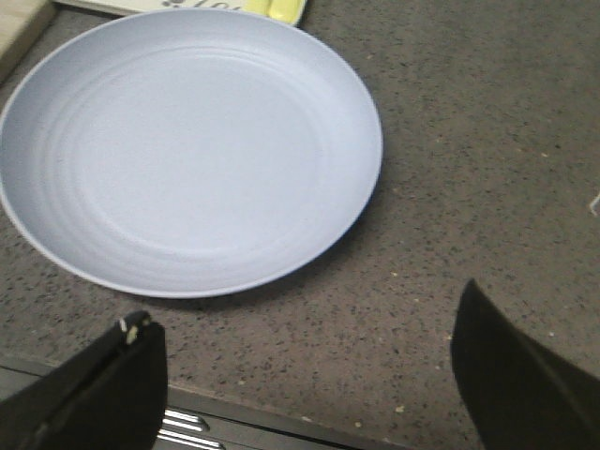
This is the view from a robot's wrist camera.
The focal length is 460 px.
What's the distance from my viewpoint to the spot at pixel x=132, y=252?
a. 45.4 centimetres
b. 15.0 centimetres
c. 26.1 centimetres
c.

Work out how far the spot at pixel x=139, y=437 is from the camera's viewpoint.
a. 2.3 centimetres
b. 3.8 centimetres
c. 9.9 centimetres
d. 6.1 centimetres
c.

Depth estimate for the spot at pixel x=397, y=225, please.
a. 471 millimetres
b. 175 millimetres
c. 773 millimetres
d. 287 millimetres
d.

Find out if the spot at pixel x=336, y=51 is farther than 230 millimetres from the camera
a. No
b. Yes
b.

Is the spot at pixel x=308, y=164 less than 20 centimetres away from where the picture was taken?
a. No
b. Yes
a.

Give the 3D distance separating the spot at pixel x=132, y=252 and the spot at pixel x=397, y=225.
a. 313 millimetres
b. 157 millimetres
b.

